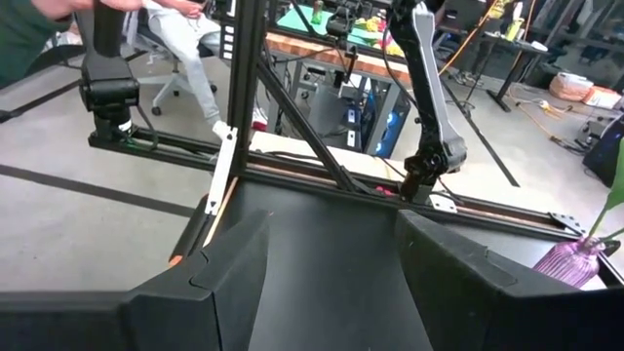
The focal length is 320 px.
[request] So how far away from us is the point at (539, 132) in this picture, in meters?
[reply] 3.686 m
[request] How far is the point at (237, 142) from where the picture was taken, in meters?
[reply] 0.571 m
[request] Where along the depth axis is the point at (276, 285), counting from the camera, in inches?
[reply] 17.5 in
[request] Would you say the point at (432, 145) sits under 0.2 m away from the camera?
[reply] no
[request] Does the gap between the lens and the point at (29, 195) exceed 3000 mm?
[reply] no
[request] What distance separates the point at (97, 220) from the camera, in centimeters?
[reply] 145.6 cm
